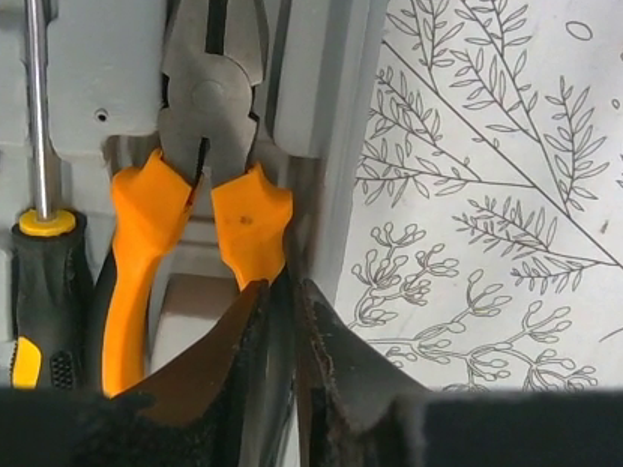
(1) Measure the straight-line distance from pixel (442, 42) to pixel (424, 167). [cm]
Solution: 3.5 cm
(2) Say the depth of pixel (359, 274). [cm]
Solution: 18.5 cm
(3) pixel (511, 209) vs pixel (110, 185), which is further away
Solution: Pixel (511, 209)
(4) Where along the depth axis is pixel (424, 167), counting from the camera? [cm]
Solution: 17.1 cm
